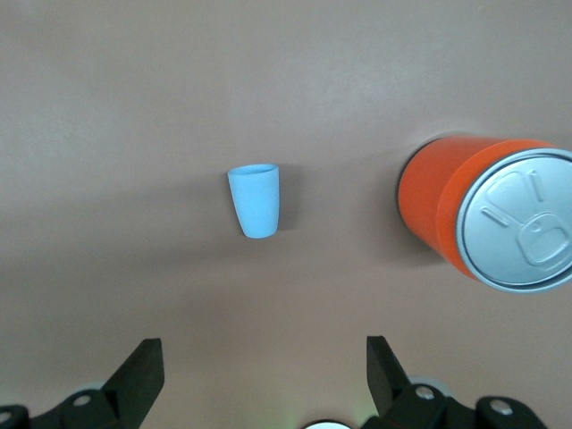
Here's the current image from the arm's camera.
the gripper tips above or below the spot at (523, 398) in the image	above
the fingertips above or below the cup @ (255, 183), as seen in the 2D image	below
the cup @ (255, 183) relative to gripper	left: 0.035 m; up: 0.066 m; forward: 0.362 m
